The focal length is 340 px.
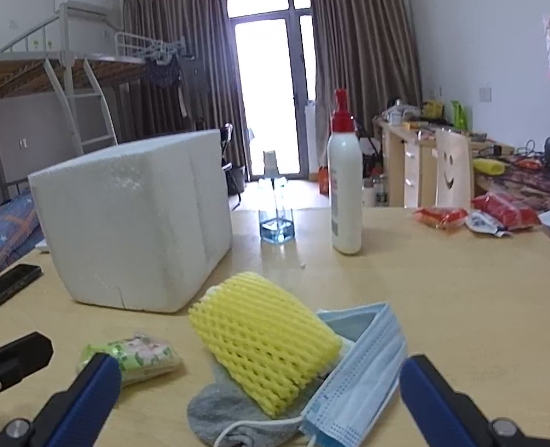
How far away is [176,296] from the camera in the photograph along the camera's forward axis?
1.012 feet

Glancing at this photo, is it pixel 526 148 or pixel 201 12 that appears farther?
pixel 201 12

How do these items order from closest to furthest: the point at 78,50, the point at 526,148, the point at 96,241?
the point at 96,241, the point at 526,148, the point at 78,50

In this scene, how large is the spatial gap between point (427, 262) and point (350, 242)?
0.322ft

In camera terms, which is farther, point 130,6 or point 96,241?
point 130,6

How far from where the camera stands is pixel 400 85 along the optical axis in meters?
3.172

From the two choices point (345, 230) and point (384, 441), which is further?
point (345, 230)

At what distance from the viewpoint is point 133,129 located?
3874mm

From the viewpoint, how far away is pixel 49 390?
0.694 feet

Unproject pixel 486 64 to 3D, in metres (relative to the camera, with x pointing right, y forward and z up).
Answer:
(1.267, 1.560, 0.990)

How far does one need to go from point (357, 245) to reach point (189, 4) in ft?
13.021

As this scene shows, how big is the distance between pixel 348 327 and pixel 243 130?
146.14 inches

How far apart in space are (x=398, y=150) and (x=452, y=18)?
3.855 ft

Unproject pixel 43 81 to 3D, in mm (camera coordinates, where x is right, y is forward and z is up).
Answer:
(-1739, 1967, 1152)

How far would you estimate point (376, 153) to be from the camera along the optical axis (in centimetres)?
288.0

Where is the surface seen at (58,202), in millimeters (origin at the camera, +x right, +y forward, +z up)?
(-219, 292, 27)

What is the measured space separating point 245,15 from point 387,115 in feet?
6.957

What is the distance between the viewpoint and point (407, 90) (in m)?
3.171

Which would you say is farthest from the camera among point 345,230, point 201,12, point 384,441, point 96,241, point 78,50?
point 201,12

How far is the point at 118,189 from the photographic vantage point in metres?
0.272

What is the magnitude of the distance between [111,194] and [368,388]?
25.7 centimetres

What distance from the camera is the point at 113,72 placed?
2.556 meters

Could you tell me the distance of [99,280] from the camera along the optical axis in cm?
31.8
